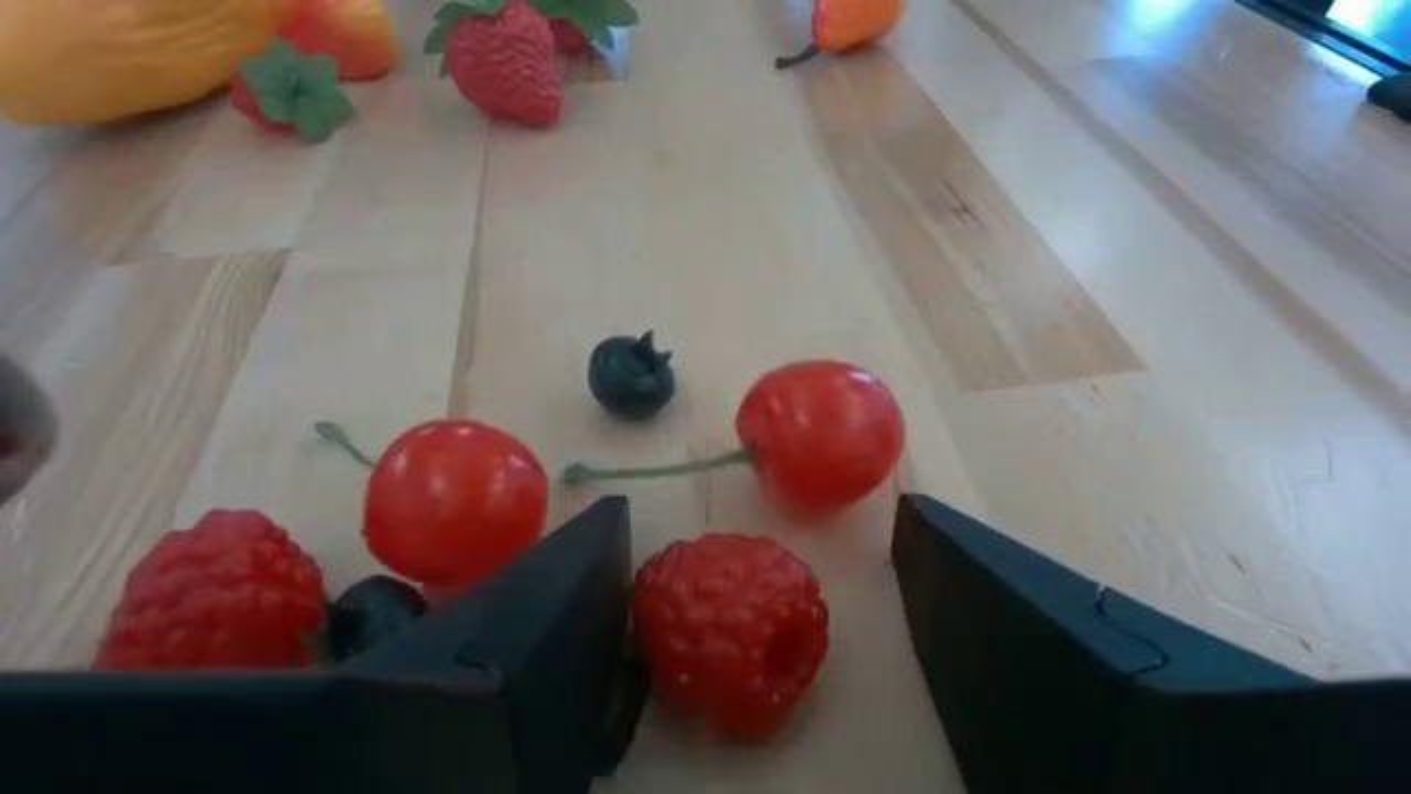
Hey, which is nearer the camera, the red raspberry at (728, 603) or the strawberry at (287, 91)?
red raspberry
What's the red raspberry at (728, 603)'s width (cm)? Digits only.
2.5
Please estimate how far the red raspberry at (728, 603) lies from the strawberry at (287, 91). I need it in cm. Digits only.
20.3
